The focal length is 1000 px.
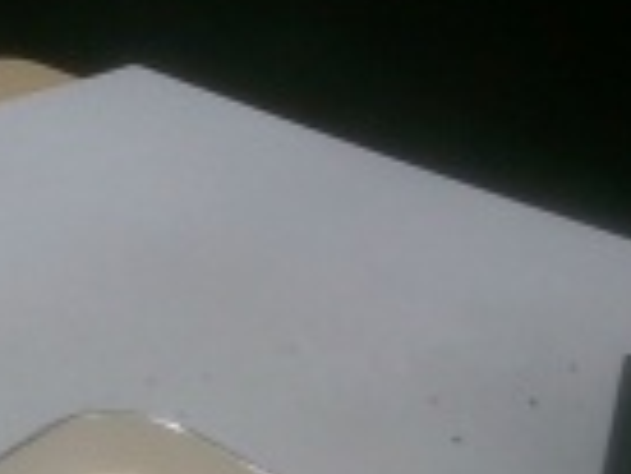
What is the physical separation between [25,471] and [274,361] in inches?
4.91

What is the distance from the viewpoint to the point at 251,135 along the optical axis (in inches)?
22.02

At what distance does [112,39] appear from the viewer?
1.08 meters

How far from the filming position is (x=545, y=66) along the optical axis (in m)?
0.81

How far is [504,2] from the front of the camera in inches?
32.38

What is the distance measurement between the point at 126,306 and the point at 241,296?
49mm

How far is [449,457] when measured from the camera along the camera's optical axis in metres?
0.33

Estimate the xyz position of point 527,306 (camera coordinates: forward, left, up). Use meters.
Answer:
(0.446, -0.083, -0.030)

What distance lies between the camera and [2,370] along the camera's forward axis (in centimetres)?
31.1

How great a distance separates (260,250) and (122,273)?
70 millimetres

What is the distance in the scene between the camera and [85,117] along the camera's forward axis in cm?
53.0

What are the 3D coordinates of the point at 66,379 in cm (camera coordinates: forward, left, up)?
(31.5, 8.0, -4.6)

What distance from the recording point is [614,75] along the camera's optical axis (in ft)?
2.58

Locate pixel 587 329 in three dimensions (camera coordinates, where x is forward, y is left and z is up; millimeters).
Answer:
(441, -105, -38)

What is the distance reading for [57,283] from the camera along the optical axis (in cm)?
37.0

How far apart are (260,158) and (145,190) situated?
0.278 ft
